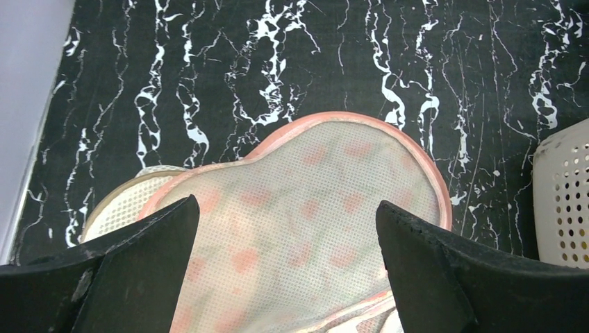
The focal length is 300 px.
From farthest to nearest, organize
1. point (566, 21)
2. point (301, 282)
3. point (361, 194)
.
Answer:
point (566, 21)
point (361, 194)
point (301, 282)

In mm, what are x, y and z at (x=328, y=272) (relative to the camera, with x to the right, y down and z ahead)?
(37, 97, 283)

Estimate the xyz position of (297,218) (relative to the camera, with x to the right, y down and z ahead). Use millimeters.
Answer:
(8, 47, 288)

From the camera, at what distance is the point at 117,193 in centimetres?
27.8

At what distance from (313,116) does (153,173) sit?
0.557 feet

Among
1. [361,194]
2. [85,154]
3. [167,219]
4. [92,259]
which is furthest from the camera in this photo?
[85,154]

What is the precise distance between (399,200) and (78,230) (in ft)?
1.088

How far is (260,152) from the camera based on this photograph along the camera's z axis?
30.0 cm

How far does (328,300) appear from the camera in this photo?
10.98 inches

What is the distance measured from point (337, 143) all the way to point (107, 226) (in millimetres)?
236

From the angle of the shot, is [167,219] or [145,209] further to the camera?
[145,209]

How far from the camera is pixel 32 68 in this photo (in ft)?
1.123

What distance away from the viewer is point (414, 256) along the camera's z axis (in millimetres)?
102

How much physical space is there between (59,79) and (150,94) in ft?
0.367

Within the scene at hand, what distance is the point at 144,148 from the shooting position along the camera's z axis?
32.6cm

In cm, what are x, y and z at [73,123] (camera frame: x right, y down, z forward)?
(-24.3, -5.2, 33.4)

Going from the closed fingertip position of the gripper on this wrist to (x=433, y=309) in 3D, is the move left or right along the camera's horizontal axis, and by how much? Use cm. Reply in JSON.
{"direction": "right", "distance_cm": 4.5}

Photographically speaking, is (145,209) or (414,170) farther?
(414,170)

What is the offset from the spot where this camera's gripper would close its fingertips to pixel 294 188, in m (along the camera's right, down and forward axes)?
(0.008, 0.000, 0.146)

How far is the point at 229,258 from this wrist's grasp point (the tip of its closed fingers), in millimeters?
143

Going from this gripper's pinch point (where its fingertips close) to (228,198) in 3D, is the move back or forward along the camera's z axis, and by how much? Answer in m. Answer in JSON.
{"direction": "forward", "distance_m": 0.130}

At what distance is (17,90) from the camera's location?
33.0cm

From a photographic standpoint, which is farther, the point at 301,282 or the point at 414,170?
the point at 414,170

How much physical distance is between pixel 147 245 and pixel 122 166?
26.2 centimetres

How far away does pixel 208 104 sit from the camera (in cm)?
33.7

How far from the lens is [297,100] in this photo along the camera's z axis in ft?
1.106

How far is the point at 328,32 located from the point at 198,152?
0.208 metres
